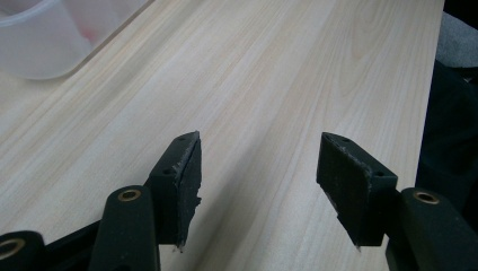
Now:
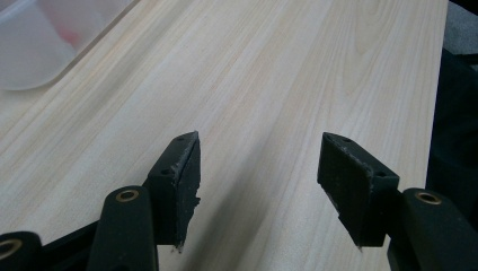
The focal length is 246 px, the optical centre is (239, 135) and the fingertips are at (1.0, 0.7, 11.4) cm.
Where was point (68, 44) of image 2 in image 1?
[86, 40]
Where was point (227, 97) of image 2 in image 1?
[229, 94]
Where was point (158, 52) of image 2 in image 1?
[167, 50]
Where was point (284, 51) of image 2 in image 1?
[284, 54]
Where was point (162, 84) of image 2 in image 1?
[170, 79]
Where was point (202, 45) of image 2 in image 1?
[208, 45]
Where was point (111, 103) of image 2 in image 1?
[122, 95]
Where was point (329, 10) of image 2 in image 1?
[328, 17]
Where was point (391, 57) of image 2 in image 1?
[386, 62]
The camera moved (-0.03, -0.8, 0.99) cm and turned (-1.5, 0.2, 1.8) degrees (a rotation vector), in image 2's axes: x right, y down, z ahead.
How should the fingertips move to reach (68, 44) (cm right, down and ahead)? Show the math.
In image 1: (86, 40)
Lens distortion: small
Corrected for the turn = (86, 40) rotated by (1.5, -0.2, -1.8) degrees = (80, 37)
Parallax in x = 80 - 68 = 12 px
Pixels from centre = 80 - 239 = -159 px
Depth = (focal length * move right - pixels from centre * move ahead) / parallax = (246 * (-0.03) - (-159) * 0.99) / 12 = (-7.38 - (-157.41)) / 12 = 150.03 / 12 = 12.5 cm
Right of the camera = (x - centre x) * depth / focal length = (68 - 239) * 12.5 / 246 = -8.7 cm
Down from the camera = (y - centre y) * depth / focal length = (44 - 135) * 12.5 / 246 = -4.6 cm
From the fingertips = (right, down, depth) - fingertips = (-8.7, -4.6, 12.5) - (1.0, 0.7, 11.4) = (-9.7, -5.3, 1.1) cm
Would closing now pinch that exact spot? no
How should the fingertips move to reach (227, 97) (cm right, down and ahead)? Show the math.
In image 1: (229, 94)
Lens distortion: small
Corrected for the turn = (229, 94) rotated by (1.5, -0.2, -1.8) degrees = (227, 88)
Parallax in y = 88 - 97 = -9 px, too small to triangulate
Depth: about 15.5 cm
Right of the camera = (x - centre x) * depth / focal length = (227 - 239) * 15.5 / 246 = -0.8 cm
Down from the camera = (y - centre y) * depth / focal length = (97 - 135) * 15.5 / 246 = -2.4 cm
From the fingertips = (right, down, depth) - fingertips = (-0.8, -2.4, 15.5) - (1.0, 0.7, 11.4) = (-1.8, -3.1, 4.1) cm
Would closing now pinch that exact spot? no
